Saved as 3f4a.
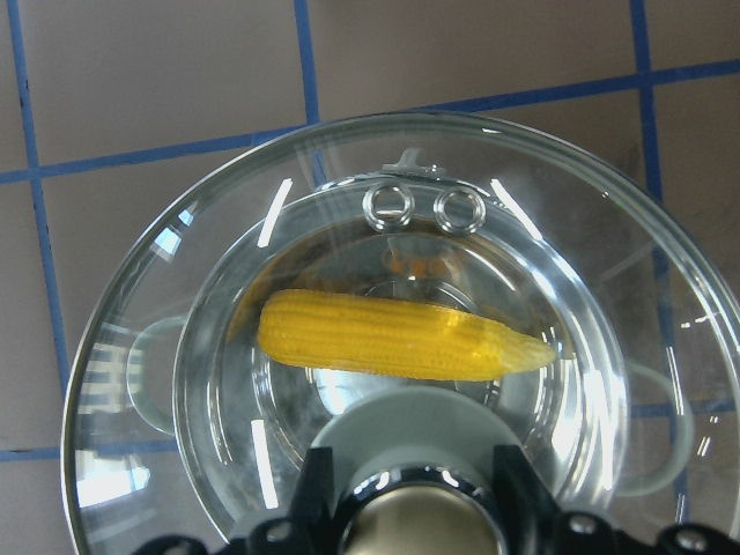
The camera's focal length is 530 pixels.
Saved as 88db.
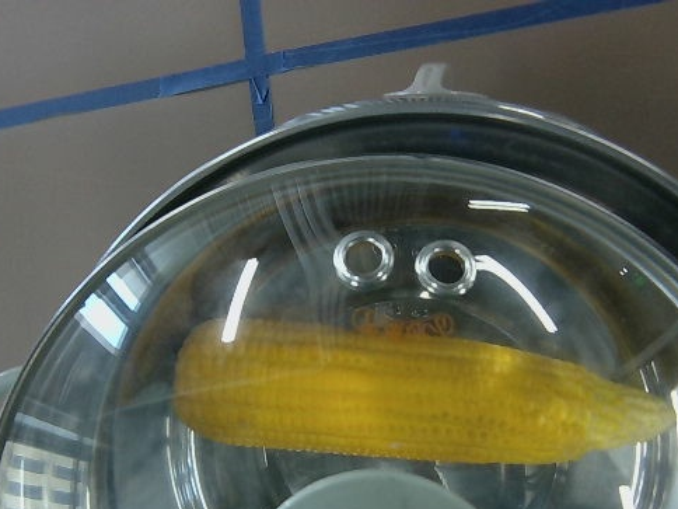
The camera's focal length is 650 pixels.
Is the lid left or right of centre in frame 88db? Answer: Right.
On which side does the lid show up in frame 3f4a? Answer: Right.
